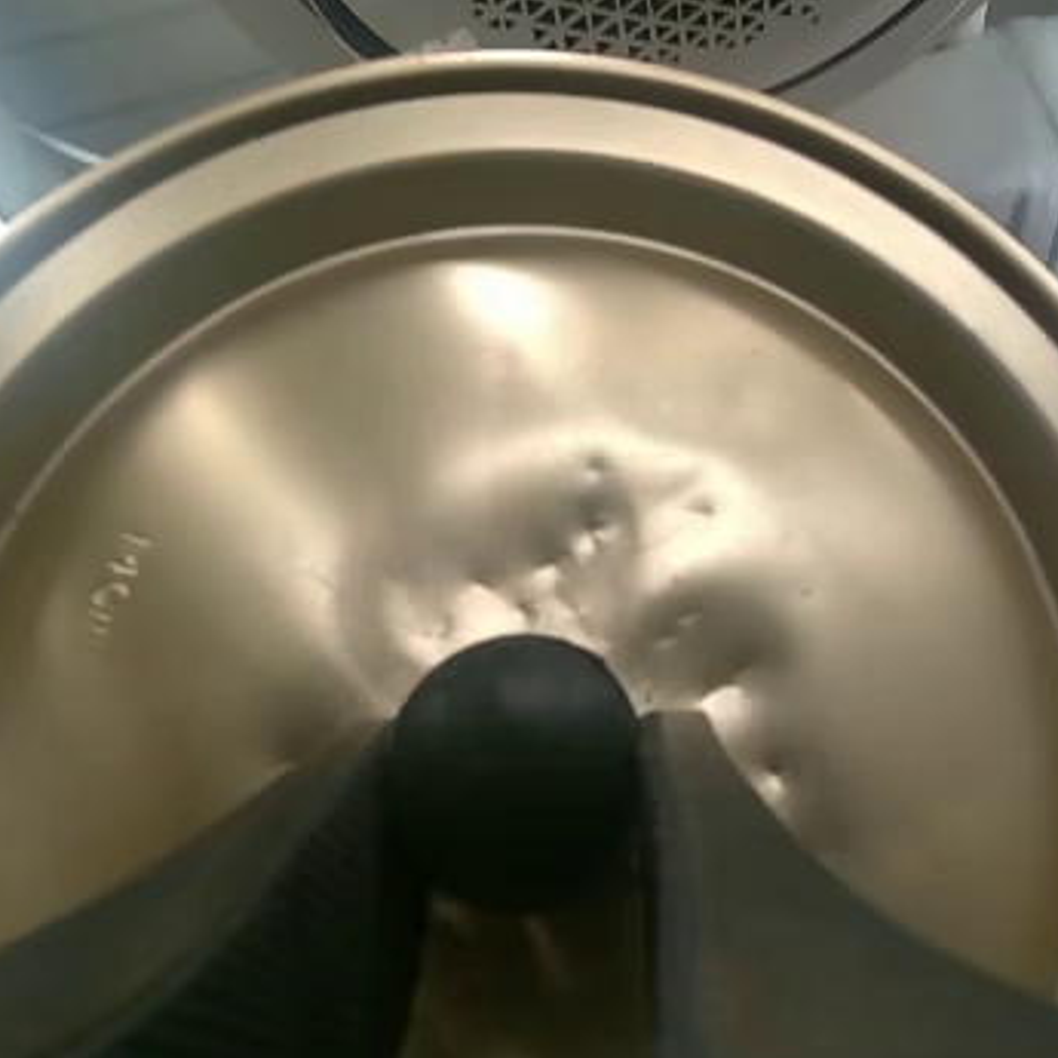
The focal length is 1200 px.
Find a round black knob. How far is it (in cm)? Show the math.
Location: (513, 774)
Edge pixels: (512, 636), (512, 909)
Size in the image = 909 - 636 = 273 px
Actual size ≈ 2.9 cm
Depth = focal length × actual size / size in the image = 1200 × 2.9 / 273 = 12.7 cm
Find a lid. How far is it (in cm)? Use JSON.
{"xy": [412, 360], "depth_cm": 14.7}
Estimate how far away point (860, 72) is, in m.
1.46
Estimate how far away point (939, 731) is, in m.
0.14
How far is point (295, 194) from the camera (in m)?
0.14
